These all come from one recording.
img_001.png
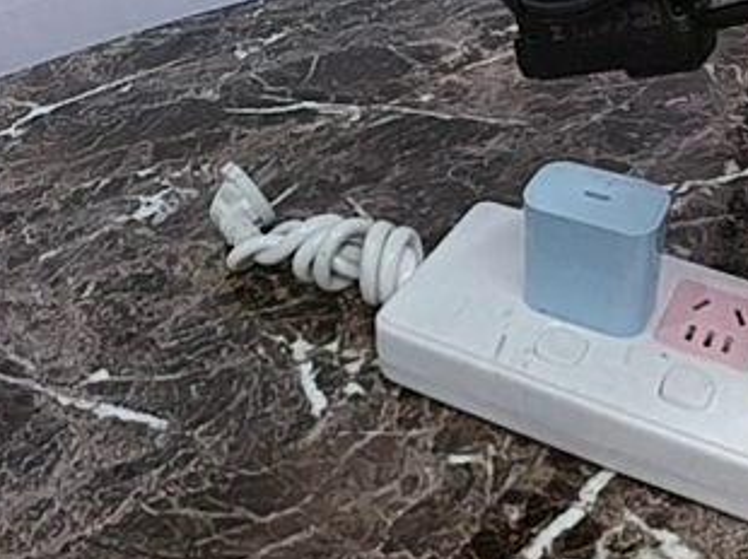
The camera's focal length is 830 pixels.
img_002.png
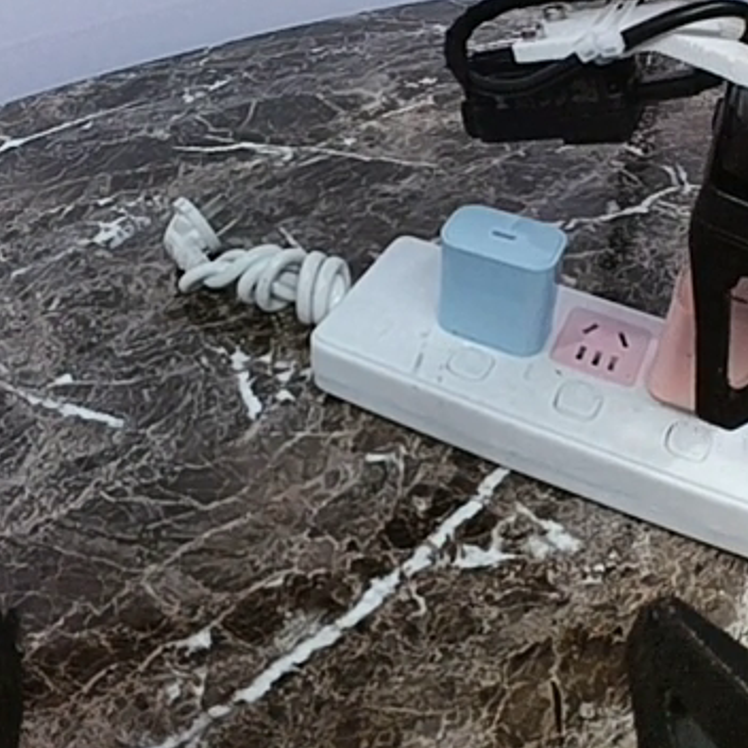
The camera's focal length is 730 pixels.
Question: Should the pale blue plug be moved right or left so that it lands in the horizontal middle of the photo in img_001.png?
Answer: left

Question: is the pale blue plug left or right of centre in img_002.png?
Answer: right

